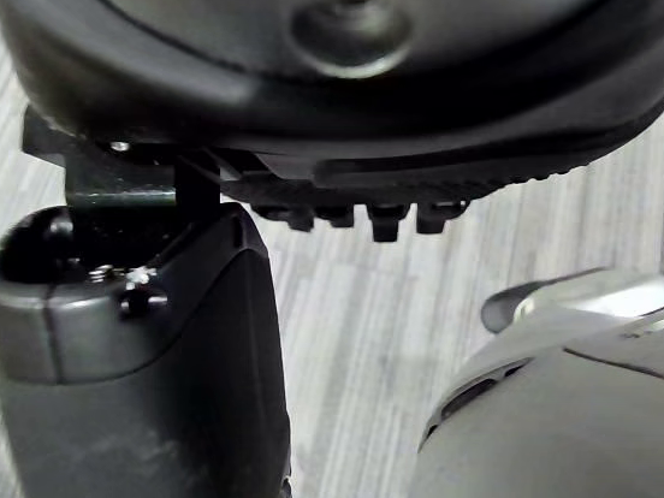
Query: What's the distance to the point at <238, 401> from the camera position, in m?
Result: 0.071 metres
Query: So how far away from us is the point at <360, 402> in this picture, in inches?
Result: 24.2 inches
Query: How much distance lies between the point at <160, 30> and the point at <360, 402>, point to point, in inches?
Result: 25.2 inches
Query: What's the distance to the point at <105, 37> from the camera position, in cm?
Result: 4.5 centimetres
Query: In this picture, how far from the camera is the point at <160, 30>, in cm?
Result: 4.6 centimetres
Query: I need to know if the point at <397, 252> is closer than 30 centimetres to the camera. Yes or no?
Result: No
